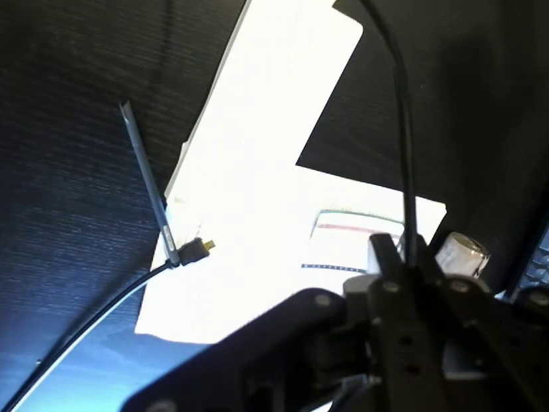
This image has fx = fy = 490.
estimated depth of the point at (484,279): 23 inches
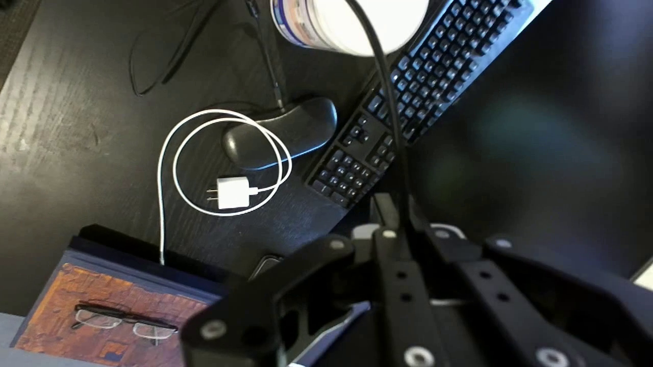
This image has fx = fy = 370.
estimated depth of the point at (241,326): 3 inches
